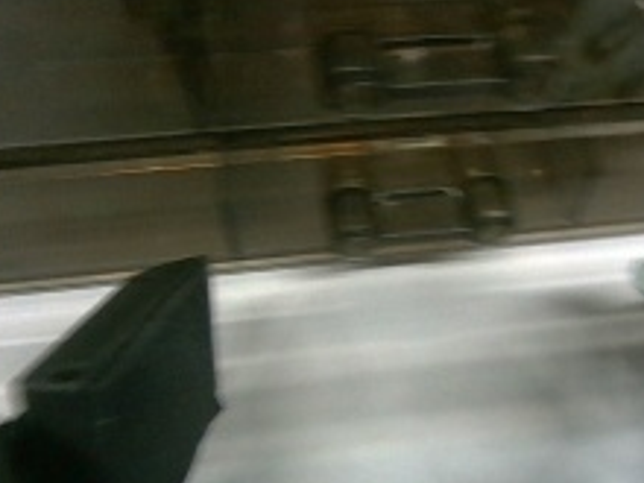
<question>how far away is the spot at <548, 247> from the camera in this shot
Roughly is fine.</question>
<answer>14 centimetres.</answer>
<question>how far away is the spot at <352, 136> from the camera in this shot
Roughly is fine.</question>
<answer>11 centimetres.</answer>
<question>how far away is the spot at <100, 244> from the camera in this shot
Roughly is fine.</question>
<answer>13 centimetres.</answer>
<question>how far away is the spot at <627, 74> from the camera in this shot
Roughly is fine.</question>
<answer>10 centimetres.</answer>
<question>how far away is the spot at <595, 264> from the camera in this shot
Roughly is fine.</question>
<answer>13 centimetres.</answer>
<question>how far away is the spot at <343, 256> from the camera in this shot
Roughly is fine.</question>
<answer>12 centimetres.</answer>
